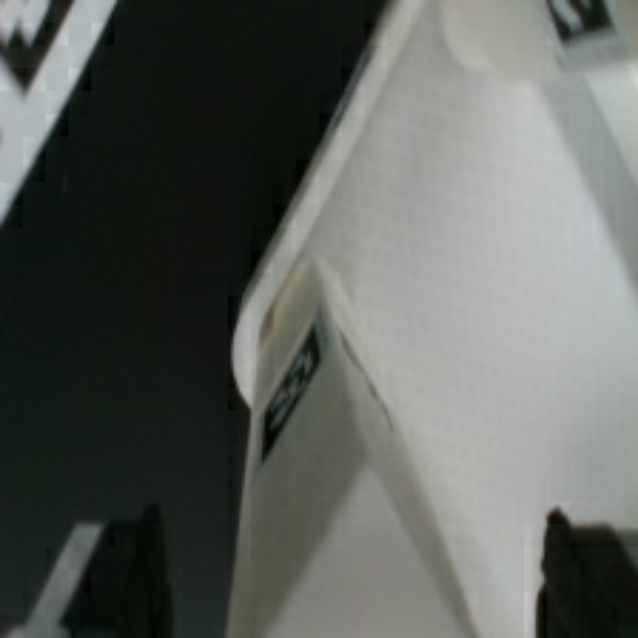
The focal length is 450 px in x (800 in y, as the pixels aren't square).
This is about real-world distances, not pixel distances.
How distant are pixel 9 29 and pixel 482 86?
18.7cm

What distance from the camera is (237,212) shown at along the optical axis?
0.187m

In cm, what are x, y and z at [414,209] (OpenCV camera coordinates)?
(3.9, -2.5, 19.2)

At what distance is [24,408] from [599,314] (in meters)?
0.253

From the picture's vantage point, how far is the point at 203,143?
182 millimetres

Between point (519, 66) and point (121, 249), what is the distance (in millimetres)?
154

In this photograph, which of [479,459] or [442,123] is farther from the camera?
[479,459]

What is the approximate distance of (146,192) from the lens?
0.601 ft

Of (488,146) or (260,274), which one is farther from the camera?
(488,146)

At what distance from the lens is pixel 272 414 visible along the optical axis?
0.119 metres

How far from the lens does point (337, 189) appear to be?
0.617ft

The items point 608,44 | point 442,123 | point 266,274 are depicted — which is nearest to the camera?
point 608,44

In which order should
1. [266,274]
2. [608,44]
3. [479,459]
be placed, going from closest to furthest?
[608,44] → [266,274] → [479,459]

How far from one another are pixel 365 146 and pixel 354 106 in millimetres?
24

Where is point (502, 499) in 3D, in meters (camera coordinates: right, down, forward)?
(0.084, 0.049, 0.212)

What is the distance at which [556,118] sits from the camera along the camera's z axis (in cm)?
19.1

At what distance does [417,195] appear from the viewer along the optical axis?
19.1 centimetres

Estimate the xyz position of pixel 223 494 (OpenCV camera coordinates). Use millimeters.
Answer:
(-45, 46, 203)

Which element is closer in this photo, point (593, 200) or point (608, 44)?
point (608, 44)

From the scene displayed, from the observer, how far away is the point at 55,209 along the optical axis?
0.181 metres

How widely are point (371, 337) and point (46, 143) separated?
0.455 feet

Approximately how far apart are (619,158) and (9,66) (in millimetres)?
250

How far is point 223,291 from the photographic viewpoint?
7.51 inches
